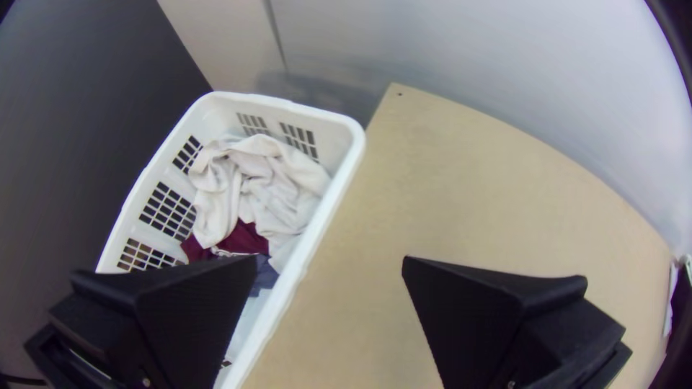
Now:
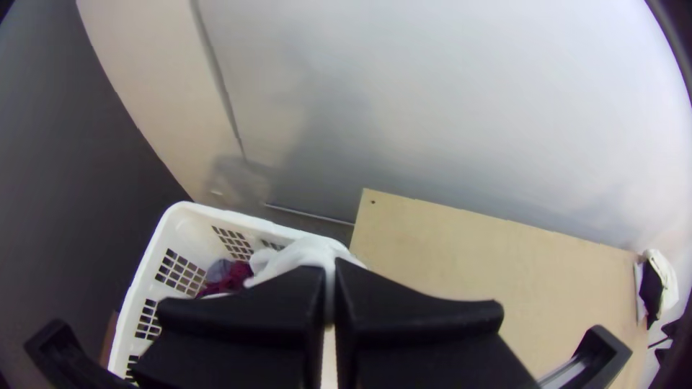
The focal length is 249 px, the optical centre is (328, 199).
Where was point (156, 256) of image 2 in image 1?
[178, 139]
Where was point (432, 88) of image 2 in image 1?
out of view
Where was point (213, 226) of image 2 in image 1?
[238, 113]
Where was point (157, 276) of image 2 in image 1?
[175, 161]
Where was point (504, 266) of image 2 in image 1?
[541, 189]
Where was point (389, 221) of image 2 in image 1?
[414, 112]
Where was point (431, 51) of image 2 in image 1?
out of view
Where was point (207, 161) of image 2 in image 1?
[250, 77]
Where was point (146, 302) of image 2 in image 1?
[158, 185]
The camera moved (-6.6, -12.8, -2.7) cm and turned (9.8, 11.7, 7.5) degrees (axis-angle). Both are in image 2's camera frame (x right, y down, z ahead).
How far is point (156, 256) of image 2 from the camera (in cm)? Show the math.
Match in image 1: (178, 139)
Lens distortion: too large to triangulate
Depth by eye ~ 42.9 cm
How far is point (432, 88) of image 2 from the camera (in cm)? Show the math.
Match in image 1: out of view, so can't triangulate
Depth by eye ~ 39.6 cm
